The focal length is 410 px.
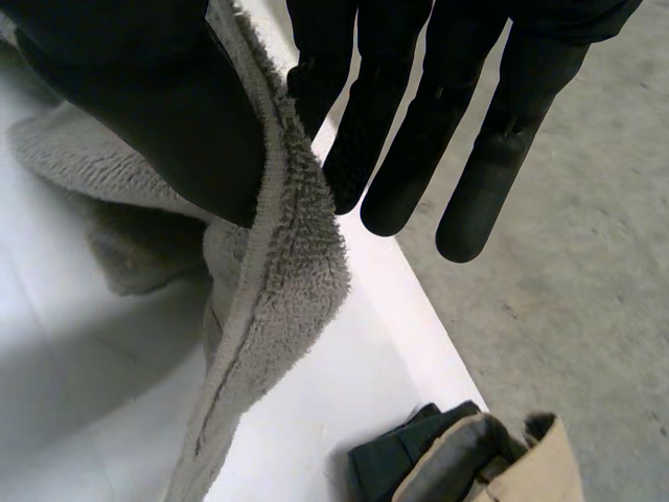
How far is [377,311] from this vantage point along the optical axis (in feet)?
1.76

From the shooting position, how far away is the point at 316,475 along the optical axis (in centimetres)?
34.3

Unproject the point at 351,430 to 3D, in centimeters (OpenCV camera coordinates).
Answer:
(2.0, 17.7, 39.8)

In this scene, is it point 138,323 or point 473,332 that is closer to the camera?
point 138,323

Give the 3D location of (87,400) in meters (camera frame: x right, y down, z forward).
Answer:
(-0.146, 0.091, 0.244)

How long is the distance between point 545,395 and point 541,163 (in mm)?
338

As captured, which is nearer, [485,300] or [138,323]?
[138,323]

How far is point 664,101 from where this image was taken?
48.4 cm

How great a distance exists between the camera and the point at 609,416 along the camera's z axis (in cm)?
55.0

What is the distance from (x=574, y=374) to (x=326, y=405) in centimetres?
39.6

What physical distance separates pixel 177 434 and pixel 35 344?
0.343 feet

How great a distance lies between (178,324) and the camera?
296mm

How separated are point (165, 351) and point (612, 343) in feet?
1.82

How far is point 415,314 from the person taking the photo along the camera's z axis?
0.62 m

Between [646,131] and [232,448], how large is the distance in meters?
0.57

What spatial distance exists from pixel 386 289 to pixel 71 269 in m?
0.41

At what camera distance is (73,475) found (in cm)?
22.6

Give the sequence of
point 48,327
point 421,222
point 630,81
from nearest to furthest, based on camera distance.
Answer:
point 48,327
point 630,81
point 421,222

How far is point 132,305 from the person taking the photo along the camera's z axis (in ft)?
0.92

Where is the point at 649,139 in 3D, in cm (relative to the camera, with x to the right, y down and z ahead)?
(38.7, -13.1, 49.5)

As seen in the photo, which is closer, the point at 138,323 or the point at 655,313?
the point at 138,323

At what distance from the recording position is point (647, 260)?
508 mm

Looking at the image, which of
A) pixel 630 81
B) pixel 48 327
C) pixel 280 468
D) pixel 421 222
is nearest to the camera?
pixel 48 327
